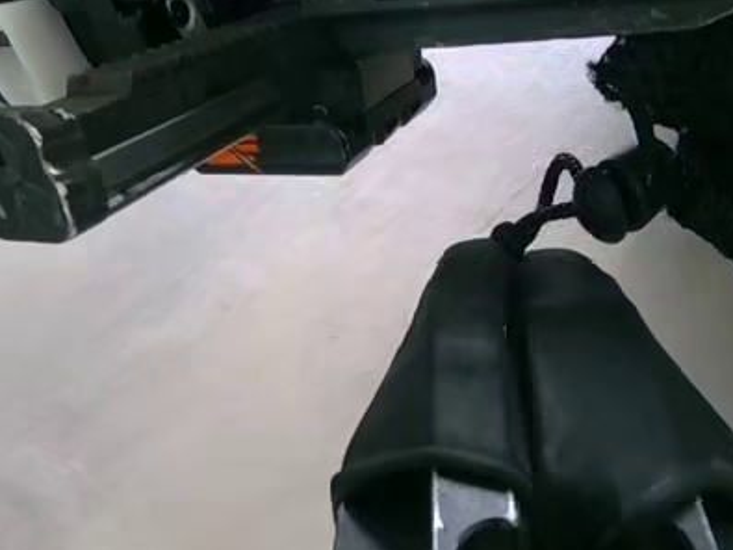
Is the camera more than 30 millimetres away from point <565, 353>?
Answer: Yes.
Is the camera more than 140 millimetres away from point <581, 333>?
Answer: No.
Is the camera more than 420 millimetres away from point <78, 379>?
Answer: No.
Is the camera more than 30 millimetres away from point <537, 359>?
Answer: Yes.
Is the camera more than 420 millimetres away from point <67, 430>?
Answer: No.
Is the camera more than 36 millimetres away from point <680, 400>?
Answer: Yes.
